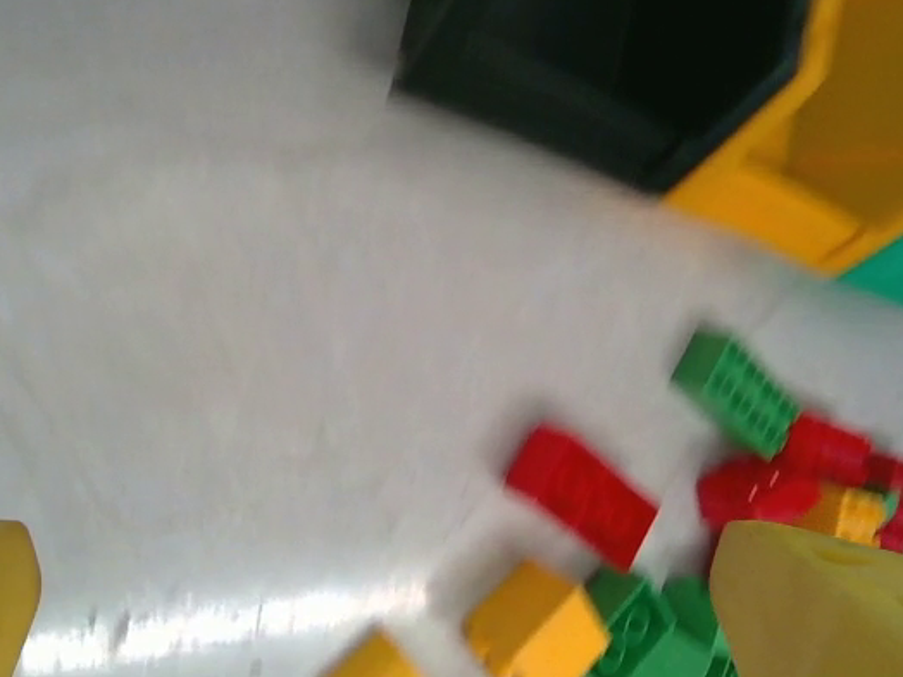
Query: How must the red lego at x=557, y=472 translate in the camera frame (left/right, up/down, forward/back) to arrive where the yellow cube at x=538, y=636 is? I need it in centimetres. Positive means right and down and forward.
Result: -1.0, 5.8, -1.3
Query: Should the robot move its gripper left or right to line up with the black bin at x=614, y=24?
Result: right
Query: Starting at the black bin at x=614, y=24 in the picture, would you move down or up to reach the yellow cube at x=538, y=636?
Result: down
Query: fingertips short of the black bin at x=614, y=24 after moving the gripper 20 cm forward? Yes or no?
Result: Yes.
